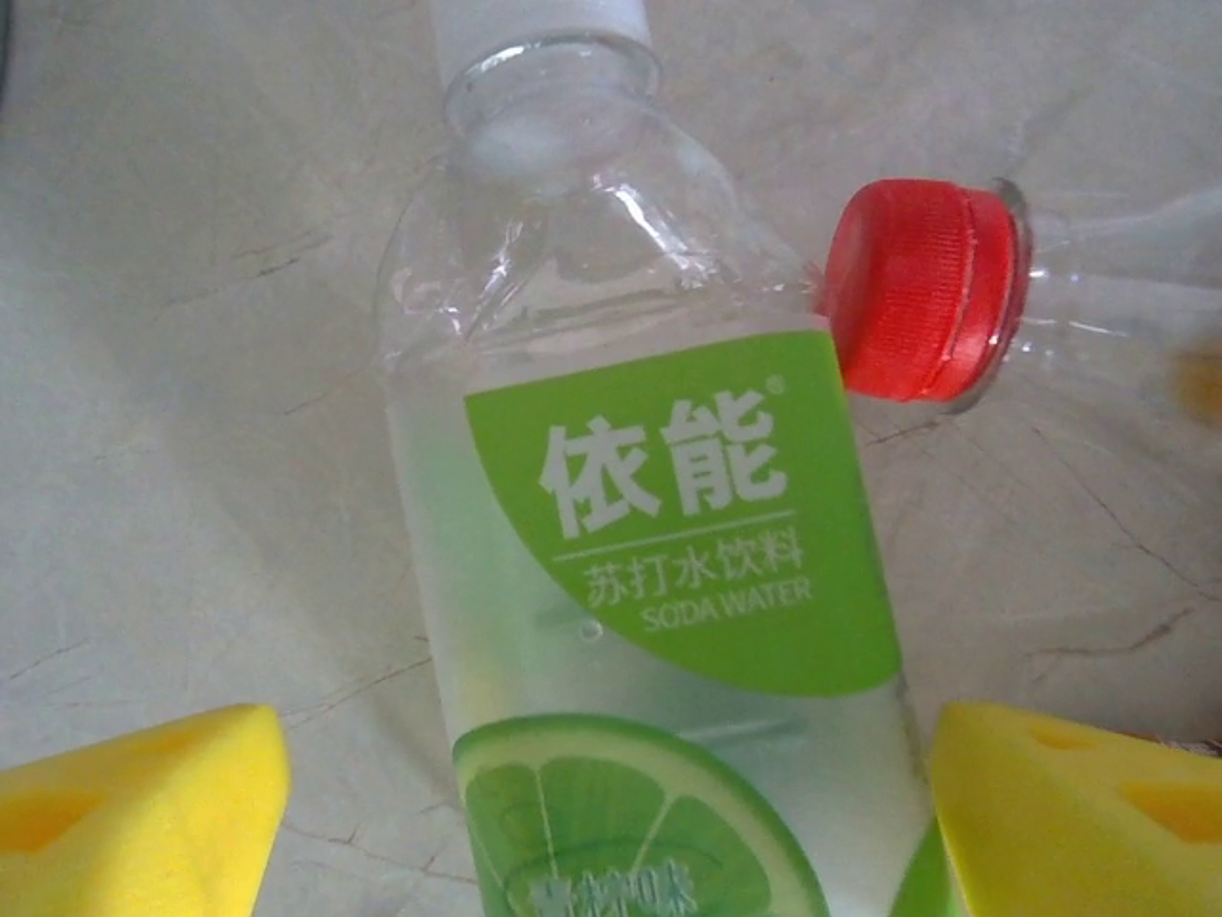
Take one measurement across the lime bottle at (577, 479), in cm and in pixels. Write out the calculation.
Physical size ~ 5.4 cm
Edge pixels: (407, 515), (848, 424)
Size in pixels = sqrt((848 - 407)**2 + (515 - 424)**2) = 450 px
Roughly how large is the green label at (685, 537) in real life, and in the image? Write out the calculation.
Physical size ~ 3.8 cm
Edge pixels: (545, 568), (864, 499)
Size in pixels = sqrt((864 - 545)**2 + (568 - 499)**2) = 326 px
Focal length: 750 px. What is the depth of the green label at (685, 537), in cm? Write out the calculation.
Depth = focal length * physical size / size in pixels = 750 * 3.8 / 326 = 8.7 cm
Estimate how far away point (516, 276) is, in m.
0.089
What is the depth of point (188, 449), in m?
0.141
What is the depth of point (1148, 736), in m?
0.130
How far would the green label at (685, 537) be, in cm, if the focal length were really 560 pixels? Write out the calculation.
Depth = focal length * physical size / size in pixels = 560 * 3.8 / 326 = 6.5 cm
